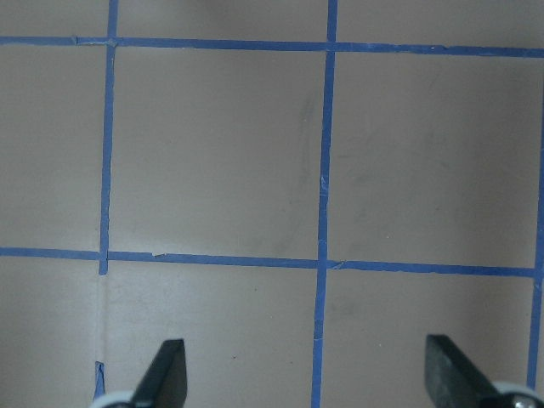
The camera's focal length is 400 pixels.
Query: Given 60 centimetres, is the surface at (189,339) nearer the camera than that?
Result: Yes
Query: distance from the surface at (166,212) to the surface at (526,388), in centimetres?
Result: 45.0 centimetres
Query: Depth reading at the surface at (526,388), in centimetres?
Result: 43.9 centimetres
Query: What's the depth of the surface at (224,330) in this frame, in centimetres?
Result: 44.8 centimetres
Query: Give an estimate of the distance between the surface at (224,330) and the surface at (142,283). Measure in centimetres.
Result: 10.8 centimetres
Query: How far away from the viewer does the surface at (142,283) sit, in centimetres?
Result: 44.9 centimetres
Query: Compute the norm of the vector from the surface at (82,154) to the surface at (151,205). Measure in centimetres.
Result: 9.7 centimetres
Query: What distance is the surface at (151,205) from the camera at, in centimetres?
Result: 44.5 centimetres
